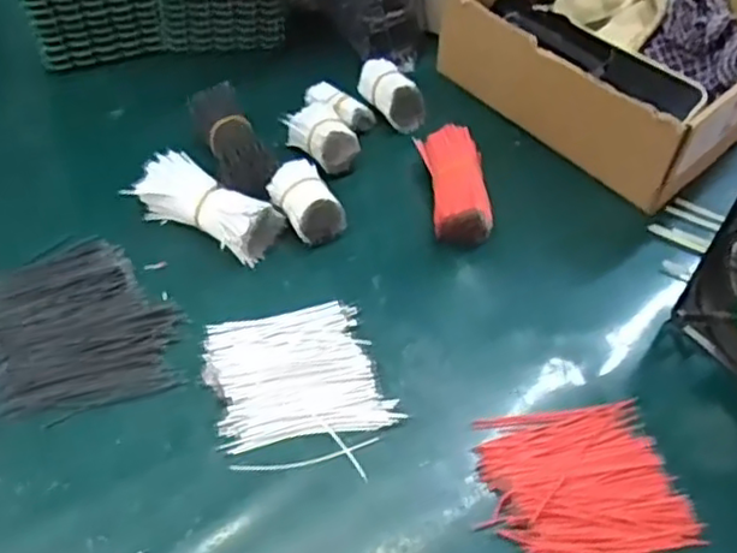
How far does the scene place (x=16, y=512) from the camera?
0.391 m

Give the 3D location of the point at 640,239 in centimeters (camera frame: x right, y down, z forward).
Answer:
(18.8, -2.5, 53.4)

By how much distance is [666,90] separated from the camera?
0.558m

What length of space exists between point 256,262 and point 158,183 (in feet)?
0.279

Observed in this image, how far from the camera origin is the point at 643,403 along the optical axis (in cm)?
52.1

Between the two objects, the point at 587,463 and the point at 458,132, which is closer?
the point at 587,463

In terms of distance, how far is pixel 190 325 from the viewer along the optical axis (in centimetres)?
46.6

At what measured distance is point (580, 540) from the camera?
0.393m

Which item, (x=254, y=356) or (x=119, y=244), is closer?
(x=254, y=356)

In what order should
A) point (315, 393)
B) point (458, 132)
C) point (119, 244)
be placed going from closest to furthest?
point (315, 393) < point (119, 244) < point (458, 132)

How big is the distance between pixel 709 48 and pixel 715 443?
0.946ft

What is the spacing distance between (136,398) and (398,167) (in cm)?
25.5

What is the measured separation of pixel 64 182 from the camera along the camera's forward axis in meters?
0.536

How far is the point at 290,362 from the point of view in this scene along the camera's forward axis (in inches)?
17.61

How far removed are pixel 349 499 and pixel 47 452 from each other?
0.163 m

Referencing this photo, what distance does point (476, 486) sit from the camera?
408 mm

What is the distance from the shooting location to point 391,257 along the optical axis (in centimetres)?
50.9

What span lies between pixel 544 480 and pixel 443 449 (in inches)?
2.20

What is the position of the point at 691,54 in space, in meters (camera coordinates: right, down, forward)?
(0.243, -0.167, 0.579)

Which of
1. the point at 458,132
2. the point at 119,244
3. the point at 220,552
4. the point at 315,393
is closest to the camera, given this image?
the point at 220,552

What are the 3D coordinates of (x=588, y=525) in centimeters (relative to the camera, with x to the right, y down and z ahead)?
(11.3, 12.8, 39.6)

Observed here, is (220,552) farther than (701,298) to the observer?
No

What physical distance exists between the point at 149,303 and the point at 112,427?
0.083m
